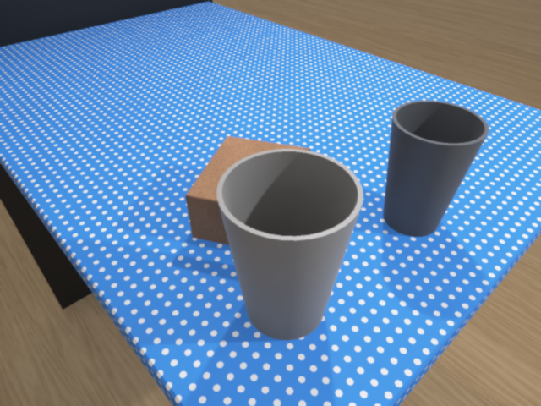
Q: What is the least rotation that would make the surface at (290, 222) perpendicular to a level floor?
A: ~7 degrees
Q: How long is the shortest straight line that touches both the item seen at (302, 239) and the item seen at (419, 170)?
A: ~7.9 centimetres
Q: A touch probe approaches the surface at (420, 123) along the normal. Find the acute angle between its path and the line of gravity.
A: ~84 degrees
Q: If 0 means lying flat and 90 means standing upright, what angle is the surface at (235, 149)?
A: ~0 degrees
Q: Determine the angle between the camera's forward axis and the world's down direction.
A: ~50 degrees
